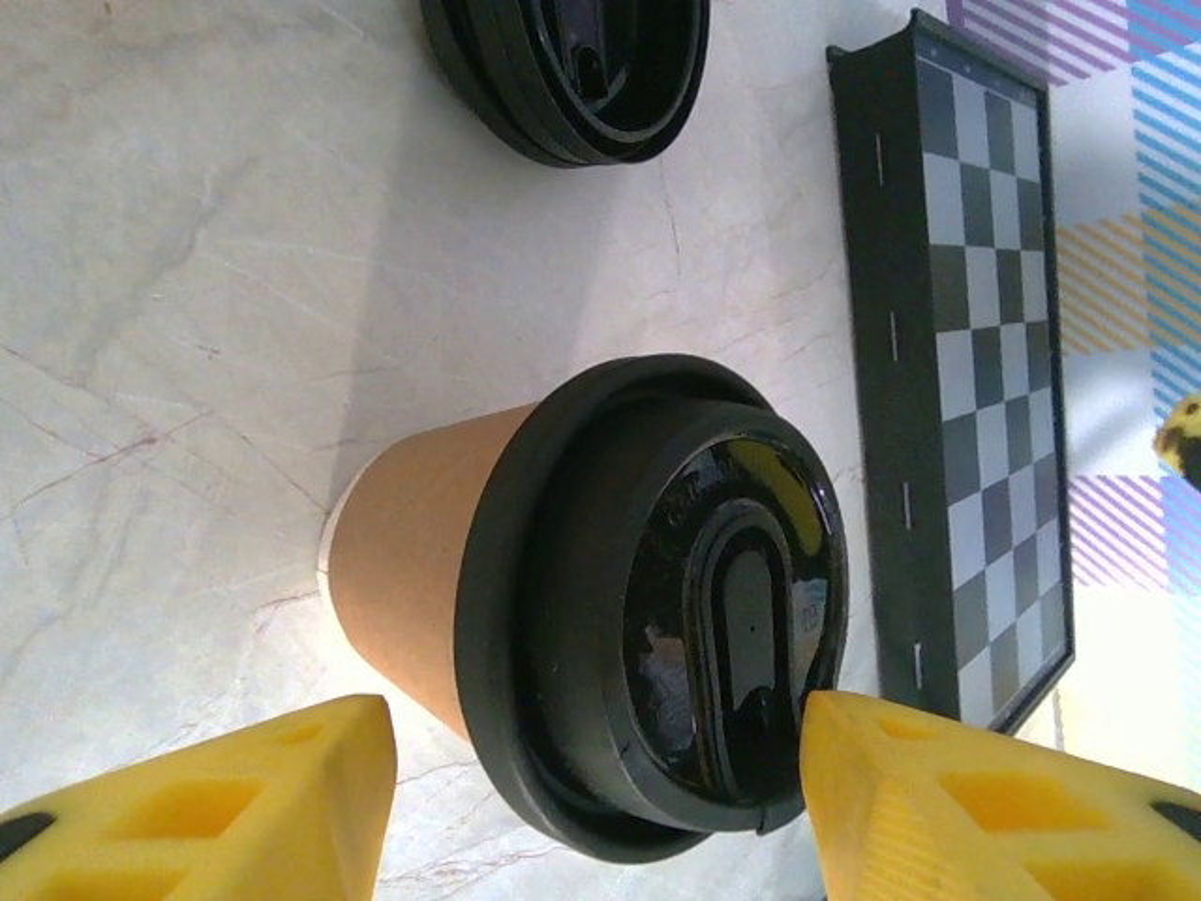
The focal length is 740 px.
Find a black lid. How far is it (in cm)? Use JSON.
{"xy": [661, 627], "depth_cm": 11.1}
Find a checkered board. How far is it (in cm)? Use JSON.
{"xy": [944, 164], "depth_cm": 33.8}
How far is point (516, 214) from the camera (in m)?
0.221
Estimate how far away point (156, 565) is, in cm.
15.6
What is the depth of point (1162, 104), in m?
0.440
